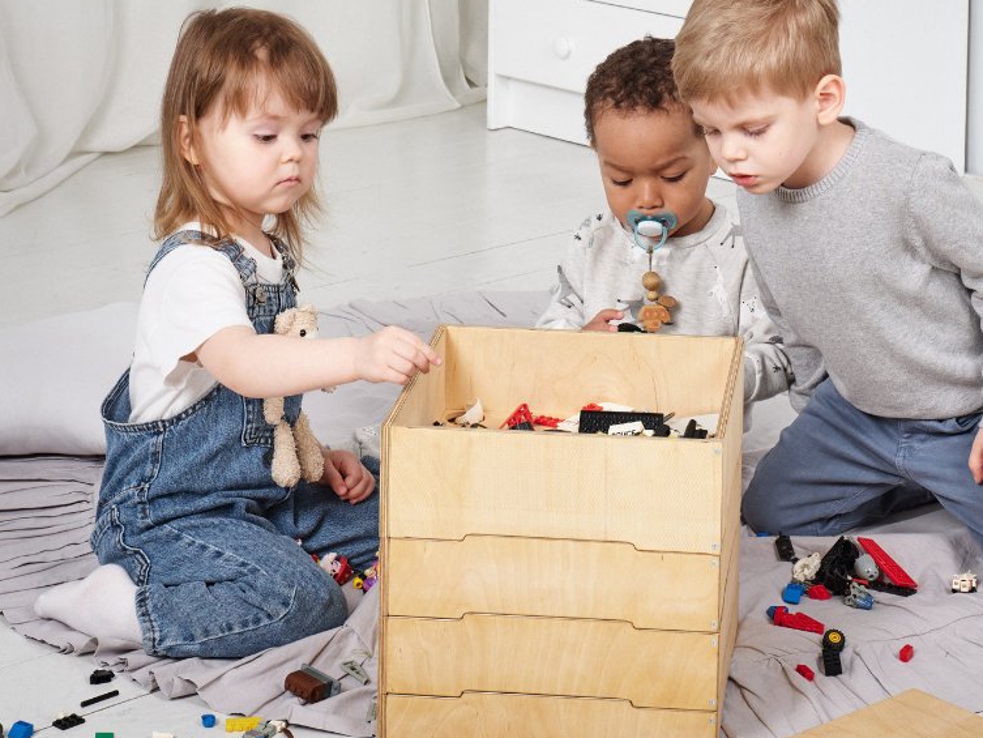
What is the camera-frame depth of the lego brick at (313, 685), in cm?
175.9
